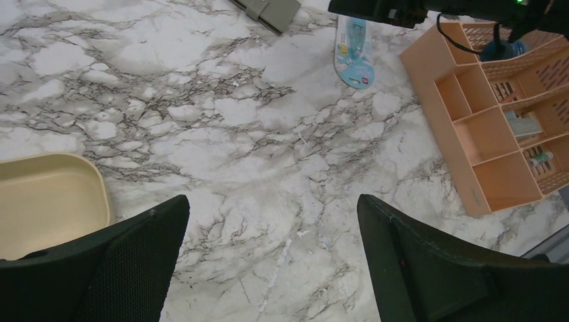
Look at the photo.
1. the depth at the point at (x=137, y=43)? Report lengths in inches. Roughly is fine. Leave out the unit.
14
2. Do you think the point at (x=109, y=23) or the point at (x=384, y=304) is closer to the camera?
point at (x=384, y=304)
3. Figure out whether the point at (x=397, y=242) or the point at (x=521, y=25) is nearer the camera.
point at (x=397, y=242)
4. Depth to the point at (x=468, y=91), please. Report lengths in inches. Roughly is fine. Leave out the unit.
20
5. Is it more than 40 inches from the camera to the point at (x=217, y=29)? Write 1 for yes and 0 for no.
0
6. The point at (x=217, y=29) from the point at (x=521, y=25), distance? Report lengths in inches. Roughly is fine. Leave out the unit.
14
